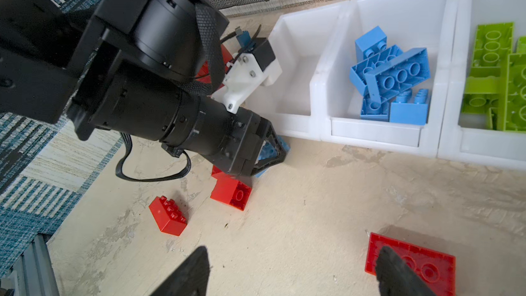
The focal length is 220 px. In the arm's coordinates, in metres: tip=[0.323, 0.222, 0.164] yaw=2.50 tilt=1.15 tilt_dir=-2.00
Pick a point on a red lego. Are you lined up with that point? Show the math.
Red lego: at (168, 216)
Going straight down, the gripper lands at: (357, 287)
Offset right in the picture ≈ -0.250 m
Offset up in the picture ≈ 0.087 m
Picture right, in the arm's axes = (cos(yaw), sin(yaw)) = (cos(2.50), sin(2.50)) = (-0.801, 0.598)
Picture up, in the arm's axes = (-sin(yaw), cos(yaw)) = (-0.598, -0.801)
Move = offset right * picture right + offset up * picture up = -0.250 * (-0.801, 0.598) + 0.087 * (-0.598, -0.801) = (0.148, -0.219) m
Target = tip + move = (0.323, 0.222) + (0.148, -0.219) = (0.471, 0.003) m
Distance to move = sqrt(0.148^2 + (-0.219)^2) = 0.264 m
Lined up (within 0.02 m)? 0.264 >= 0.02, so no
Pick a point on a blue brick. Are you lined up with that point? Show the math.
Blue brick: at (397, 74)
Going straight down, the gripper lands at: (357, 287)
Offset right in the picture ≈ 0.085 m
Offset up in the picture ≈ 0.167 m
Picture right, in the arm's axes = (cos(yaw), sin(yaw)) = (cos(2.50), sin(2.50)) = (-0.801, 0.598)
Picture up, in the arm's axes = (-sin(yaw), cos(yaw)) = (-0.598, -0.801)
Move = offset right * picture right + offset up * picture up = 0.085 * (-0.801, 0.598) + 0.167 * (-0.598, -0.801) = (-0.168, -0.083) m
Target = tip + move = (0.323, 0.222) + (-0.168, -0.083) = (0.155, 0.139) m
Distance to move = sqrt((-0.168)^2 + (-0.083)^2) = 0.187 m
Lined up (within 0.02 m)? 0.187 >= 0.02, so no
